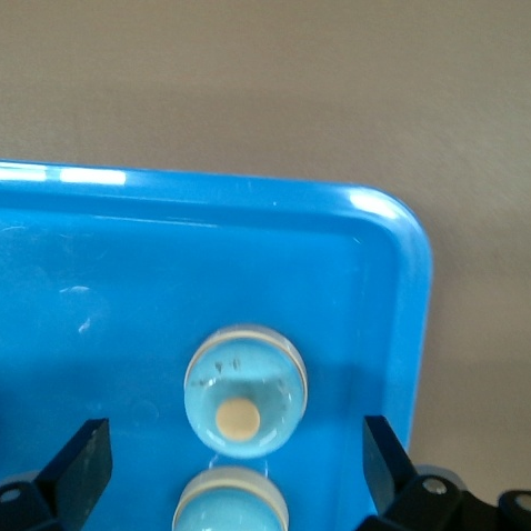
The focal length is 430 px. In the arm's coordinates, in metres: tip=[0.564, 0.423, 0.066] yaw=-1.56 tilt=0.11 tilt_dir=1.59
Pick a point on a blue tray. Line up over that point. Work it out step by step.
Blue tray: at (86, 280)
Going straight down, the gripper lands at: (245, 400)
Gap right in the image ≈ -0.091 m
Gap up in the image ≈ 0.046 m
Image right, in the arm's axes = (cos(yaw), sin(yaw)) = (cos(-1.56), sin(-1.56)) = (0.011, -1.000)
Image up, in the arm's axes = (-sin(yaw), cos(yaw)) = (1.000, 0.011)
Move = gap right × image right + gap up × image up = -0.091 × (0.011, -1.000) + 0.046 × (1.000, 0.011) = (0.045, 0.092) m
New position = tip + move = (0.564, 0.423) + (0.045, 0.092) = (0.609, 0.515) m
Distance to move = √(0.045² + 0.092²) = 0.102 m
Lined up already (within 0.02 m)? 0.102 ≥ 0.02, so no
